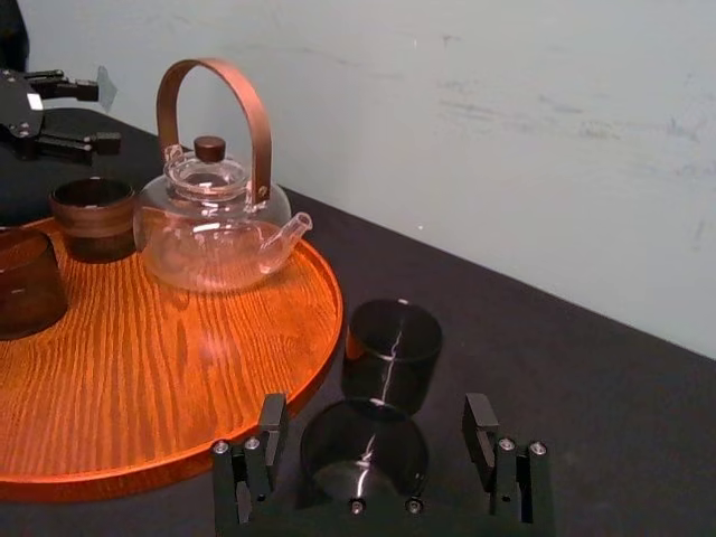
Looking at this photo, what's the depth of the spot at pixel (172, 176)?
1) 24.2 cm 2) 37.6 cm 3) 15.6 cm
2)
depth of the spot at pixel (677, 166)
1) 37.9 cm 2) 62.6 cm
1)
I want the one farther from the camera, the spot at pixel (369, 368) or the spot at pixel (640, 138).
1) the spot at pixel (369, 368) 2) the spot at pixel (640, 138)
2)
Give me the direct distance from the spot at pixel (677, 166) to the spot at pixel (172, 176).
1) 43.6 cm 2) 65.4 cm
1)
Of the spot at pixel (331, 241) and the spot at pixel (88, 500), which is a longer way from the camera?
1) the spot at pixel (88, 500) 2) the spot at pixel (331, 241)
2)
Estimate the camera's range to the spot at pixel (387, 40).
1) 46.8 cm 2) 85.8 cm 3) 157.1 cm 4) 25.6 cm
1)
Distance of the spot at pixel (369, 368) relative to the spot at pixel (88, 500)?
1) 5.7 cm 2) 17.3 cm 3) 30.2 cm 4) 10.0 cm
2)
